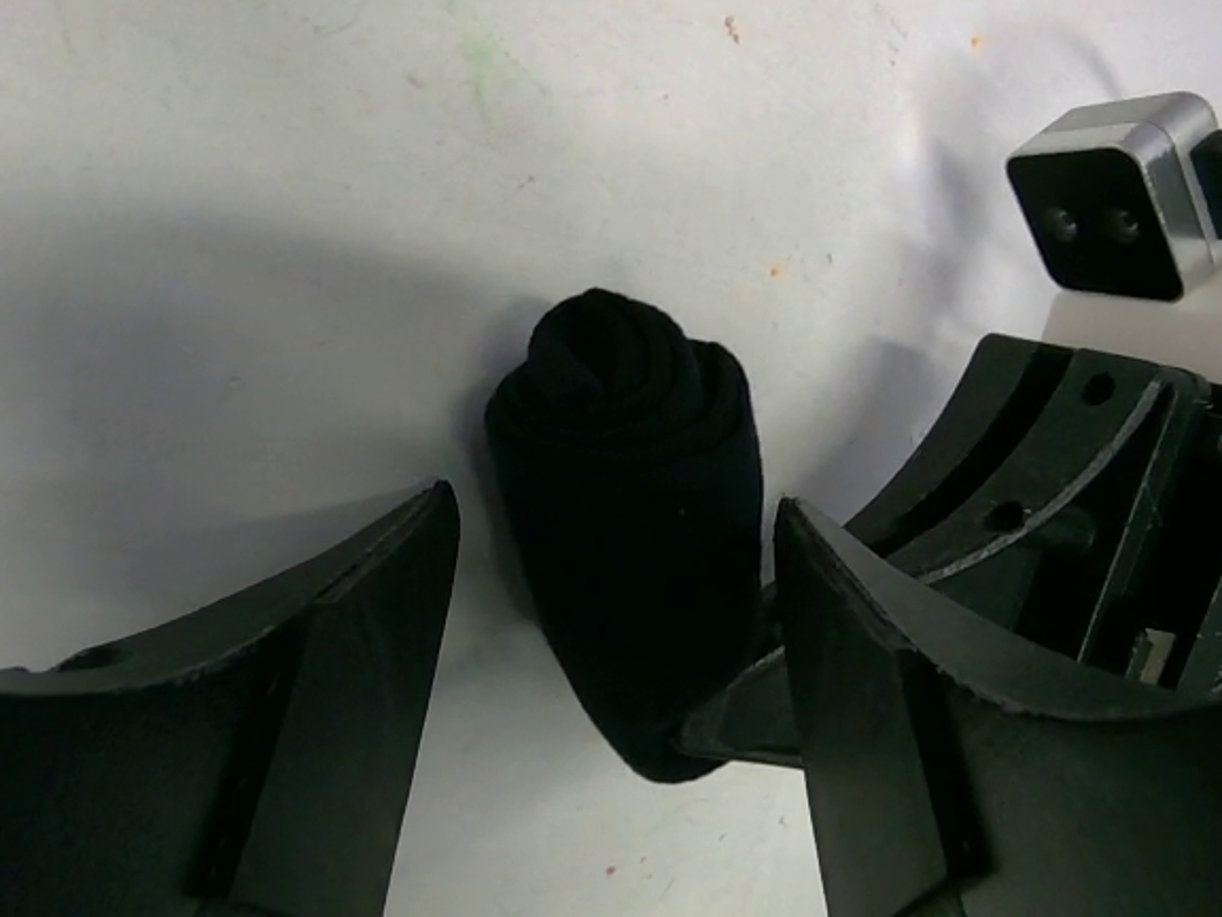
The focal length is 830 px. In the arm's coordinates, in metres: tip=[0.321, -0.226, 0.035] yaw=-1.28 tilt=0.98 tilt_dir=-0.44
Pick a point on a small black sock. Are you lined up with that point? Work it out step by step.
Small black sock: at (622, 434)
Spot straight below the gripper: (613, 511)
Offset right in the picture ≈ 0.001 m
Offset up in the picture ≈ 0.015 m
Picture right, in the arm's axes = (cos(yaw), sin(yaw)) = (cos(-1.28), sin(-1.28)) = (0.287, -0.958)
Picture up, in the arm's axes = (-sin(yaw), cos(yaw)) = (0.958, 0.287)
Move = offset right · picture right + offset up · picture up = 0.001 · (0.287, -0.958) + 0.015 · (0.958, 0.287) = (0.015, 0.003) m
Goal = tip + move = (0.321, -0.226) + (0.015, 0.003) = (0.336, -0.223) m
Distance to move = √(0.015² + 0.003²) = 0.015 m
Lined up (within 0.02 m)? 0.015 < 0.02, so yes
